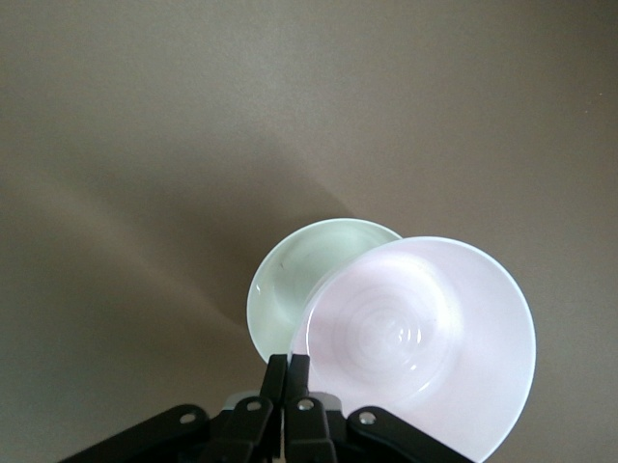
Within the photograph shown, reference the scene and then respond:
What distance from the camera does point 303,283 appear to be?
0.27 metres

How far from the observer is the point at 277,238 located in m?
0.27

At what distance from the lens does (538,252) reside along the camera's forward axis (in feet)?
0.98

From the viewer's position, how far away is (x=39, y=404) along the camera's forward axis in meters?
0.28

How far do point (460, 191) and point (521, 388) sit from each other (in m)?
0.15

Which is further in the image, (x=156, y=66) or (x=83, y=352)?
(x=83, y=352)

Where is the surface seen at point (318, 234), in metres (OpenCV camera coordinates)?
(0.004, -0.001, 0.267)

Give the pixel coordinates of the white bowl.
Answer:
(309, 280)

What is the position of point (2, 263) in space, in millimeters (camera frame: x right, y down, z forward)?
(-214, 19, 256)

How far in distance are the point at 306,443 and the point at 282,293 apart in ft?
0.60

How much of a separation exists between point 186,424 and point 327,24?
237 millimetres

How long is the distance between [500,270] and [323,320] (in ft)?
0.28

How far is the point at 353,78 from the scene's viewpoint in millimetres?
250

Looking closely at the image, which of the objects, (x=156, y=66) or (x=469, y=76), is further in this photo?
(x=469, y=76)

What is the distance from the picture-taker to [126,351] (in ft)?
0.93

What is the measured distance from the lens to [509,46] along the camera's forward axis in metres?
0.26

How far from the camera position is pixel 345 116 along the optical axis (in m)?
0.26

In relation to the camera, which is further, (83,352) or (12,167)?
(83,352)
